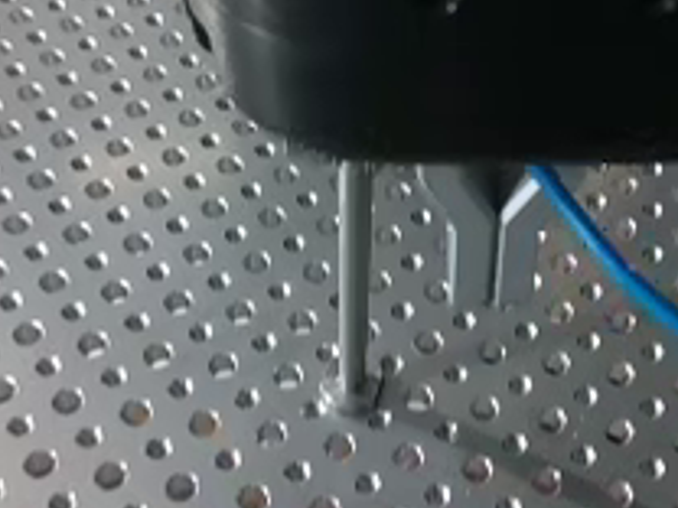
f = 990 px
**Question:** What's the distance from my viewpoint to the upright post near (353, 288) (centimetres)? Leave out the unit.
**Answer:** 25.3

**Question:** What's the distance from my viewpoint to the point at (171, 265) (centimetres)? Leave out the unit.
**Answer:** 32.7

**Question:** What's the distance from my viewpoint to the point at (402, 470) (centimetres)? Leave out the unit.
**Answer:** 28.3

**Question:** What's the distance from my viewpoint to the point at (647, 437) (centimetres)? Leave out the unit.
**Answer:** 28.7

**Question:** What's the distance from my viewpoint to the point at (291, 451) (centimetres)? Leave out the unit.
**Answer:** 28.6

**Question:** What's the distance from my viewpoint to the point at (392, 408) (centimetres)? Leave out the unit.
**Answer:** 29.4

